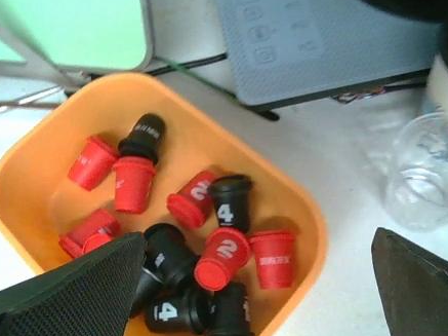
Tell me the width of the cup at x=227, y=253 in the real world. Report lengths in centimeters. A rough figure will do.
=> approximately 3 centimetres
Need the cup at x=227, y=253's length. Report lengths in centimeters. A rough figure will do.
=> approximately 5 centimetres
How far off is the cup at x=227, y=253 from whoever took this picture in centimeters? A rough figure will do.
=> approximately 29 centimetres
